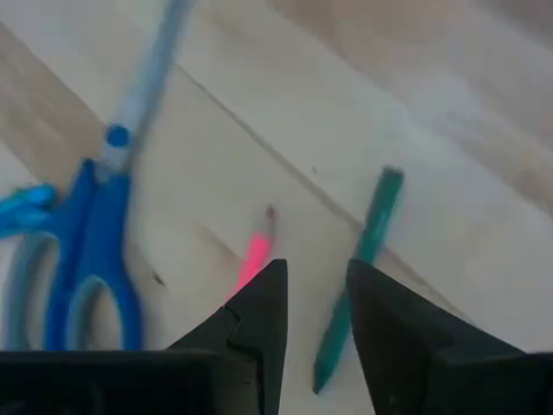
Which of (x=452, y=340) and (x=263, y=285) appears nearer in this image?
(x=452, y=340)

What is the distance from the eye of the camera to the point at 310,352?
0.145 metres

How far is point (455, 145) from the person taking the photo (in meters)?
0.132

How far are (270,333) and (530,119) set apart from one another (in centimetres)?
11.8

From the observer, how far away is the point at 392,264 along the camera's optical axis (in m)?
0.137

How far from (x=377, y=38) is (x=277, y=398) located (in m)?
0.128

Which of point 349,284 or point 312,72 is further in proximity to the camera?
point 312,72

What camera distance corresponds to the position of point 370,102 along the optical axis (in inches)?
5.57

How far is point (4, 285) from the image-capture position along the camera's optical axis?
192 millimetres

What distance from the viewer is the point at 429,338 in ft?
0.204

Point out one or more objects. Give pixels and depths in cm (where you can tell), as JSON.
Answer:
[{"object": "green pen", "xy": [363, 254]}, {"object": "pink pencil", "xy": [254, 256], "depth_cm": 15.0}]

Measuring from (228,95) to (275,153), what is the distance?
0.110ft

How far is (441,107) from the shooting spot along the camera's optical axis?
0.440ft

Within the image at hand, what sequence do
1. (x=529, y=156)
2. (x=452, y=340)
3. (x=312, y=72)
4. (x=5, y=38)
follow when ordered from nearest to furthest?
(x=452, y=340) < (x=529, y=156) < (x=312, y=72) < (x=5, y=38)

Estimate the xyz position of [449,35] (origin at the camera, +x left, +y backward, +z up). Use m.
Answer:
(-0.063, -0.134, 0.062)

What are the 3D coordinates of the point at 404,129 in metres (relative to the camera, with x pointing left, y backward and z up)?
(-0.047, -0.137, 0.029)

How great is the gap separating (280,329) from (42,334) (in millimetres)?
154

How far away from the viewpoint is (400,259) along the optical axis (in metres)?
0.136
